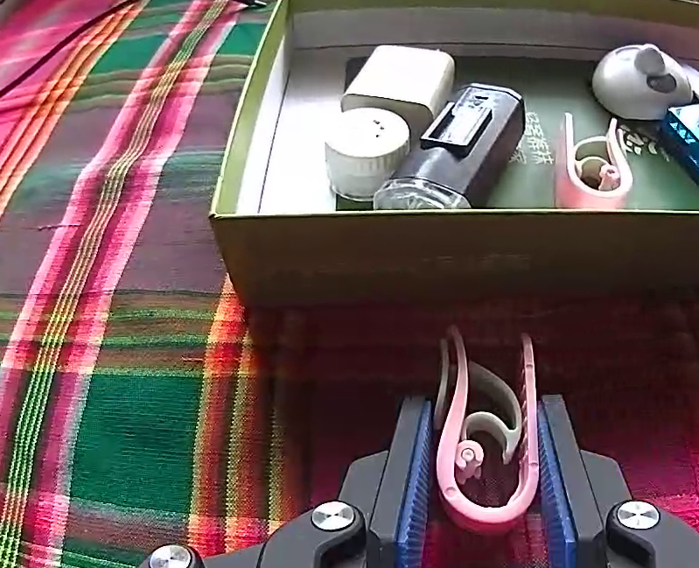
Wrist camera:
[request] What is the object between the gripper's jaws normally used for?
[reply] Clipping or holding things in place.
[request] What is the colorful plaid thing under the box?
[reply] It is a woven plaid cloth.
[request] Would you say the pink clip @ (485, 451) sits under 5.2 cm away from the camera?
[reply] no
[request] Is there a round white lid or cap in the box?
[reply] Yes, there is.
